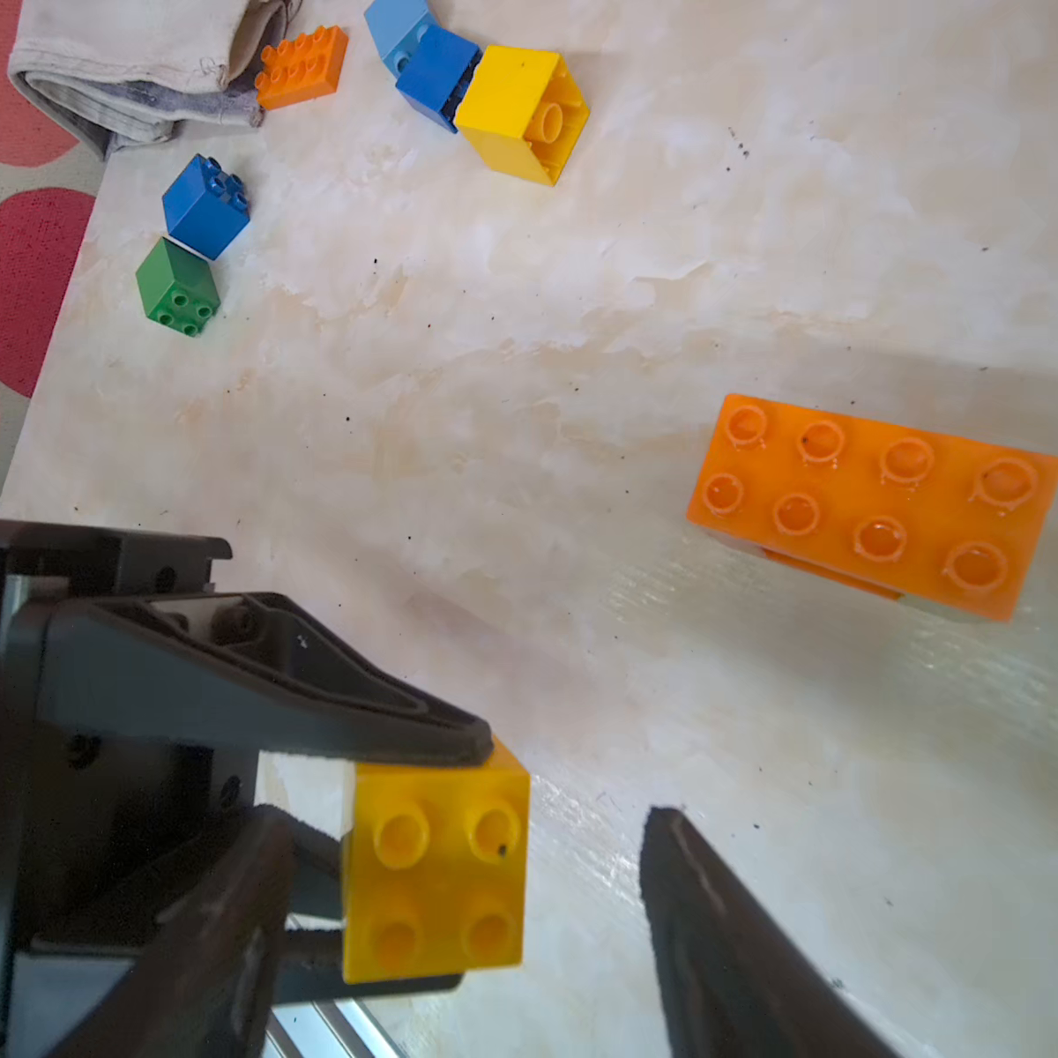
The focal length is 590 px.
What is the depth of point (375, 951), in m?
0.099
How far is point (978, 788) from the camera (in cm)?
15.6
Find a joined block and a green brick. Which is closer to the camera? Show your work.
Joined block: at (435, 846), depth ≈ 10.2 cm
Green brick: at (176, 284), depth ≈ 35.7 cm
Depths: 10.2 < 35.7
Answer: joined block
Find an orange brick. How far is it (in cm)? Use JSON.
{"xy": [905, 512], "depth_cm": 12.6}
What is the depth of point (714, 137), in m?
0.221
